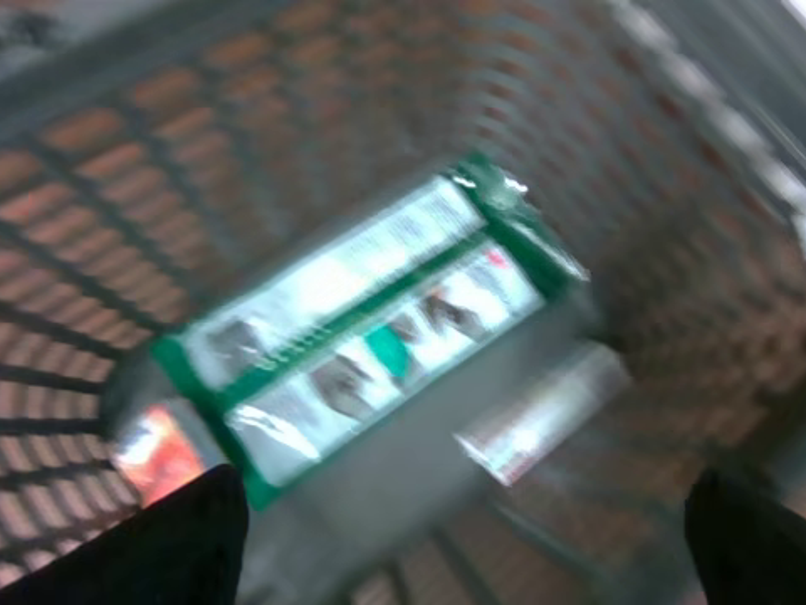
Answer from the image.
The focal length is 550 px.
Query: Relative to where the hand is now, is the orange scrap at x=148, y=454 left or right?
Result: Left, as far as I can tell.
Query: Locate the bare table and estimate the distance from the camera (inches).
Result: I can't spot any bare table.
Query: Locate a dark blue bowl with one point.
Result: I can't spot any dark blue bowl.
